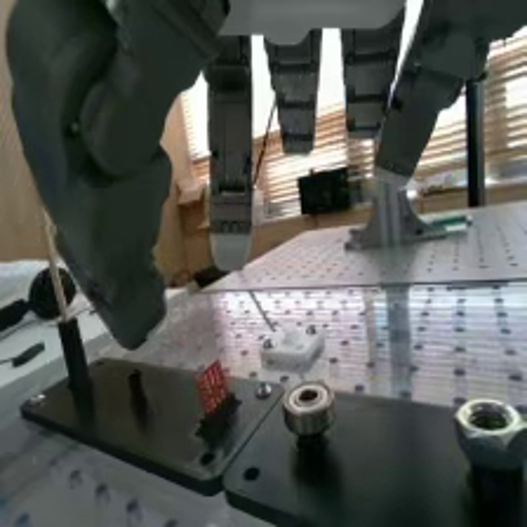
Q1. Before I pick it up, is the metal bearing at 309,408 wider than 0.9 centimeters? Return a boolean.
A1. True

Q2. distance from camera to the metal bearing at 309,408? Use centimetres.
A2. 14.0 centimeters.

